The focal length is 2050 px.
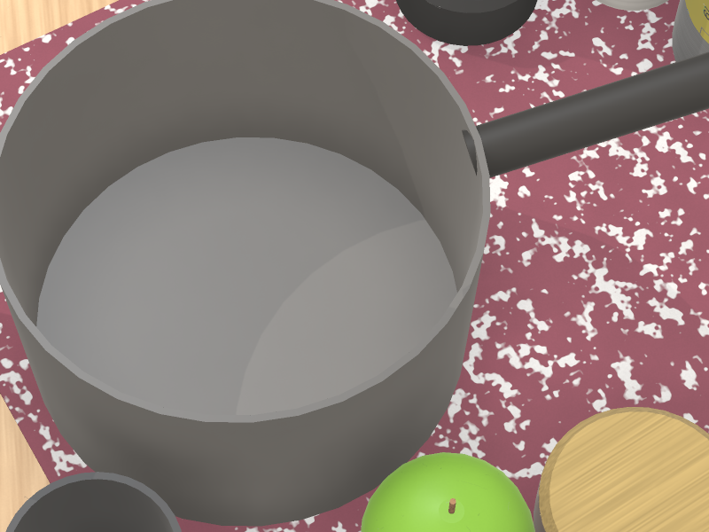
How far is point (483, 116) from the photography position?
965mm

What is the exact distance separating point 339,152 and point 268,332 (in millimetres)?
98

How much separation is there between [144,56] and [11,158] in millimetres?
81

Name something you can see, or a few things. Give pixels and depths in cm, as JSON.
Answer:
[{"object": "pot", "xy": [263, 243], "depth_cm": 92.7}]

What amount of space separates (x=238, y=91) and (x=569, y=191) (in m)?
0.159

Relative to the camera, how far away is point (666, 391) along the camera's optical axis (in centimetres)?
89.9

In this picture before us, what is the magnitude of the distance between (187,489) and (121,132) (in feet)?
0.572

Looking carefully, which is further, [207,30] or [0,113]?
[0,113]

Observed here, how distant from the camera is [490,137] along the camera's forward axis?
82.4cm

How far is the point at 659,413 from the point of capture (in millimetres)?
856

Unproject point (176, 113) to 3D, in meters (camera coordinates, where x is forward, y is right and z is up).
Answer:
(0.925, -0.080, 0.069)

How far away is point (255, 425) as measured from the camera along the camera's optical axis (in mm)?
767

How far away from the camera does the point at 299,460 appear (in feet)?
2.649

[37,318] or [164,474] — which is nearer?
[164,474]

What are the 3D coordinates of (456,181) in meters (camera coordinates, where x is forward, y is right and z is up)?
(0.869, 0.043, 0.036)

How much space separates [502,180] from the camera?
949mm

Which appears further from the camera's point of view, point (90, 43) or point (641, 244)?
point (641, 244)

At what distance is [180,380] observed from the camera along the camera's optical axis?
89.5 centimetres
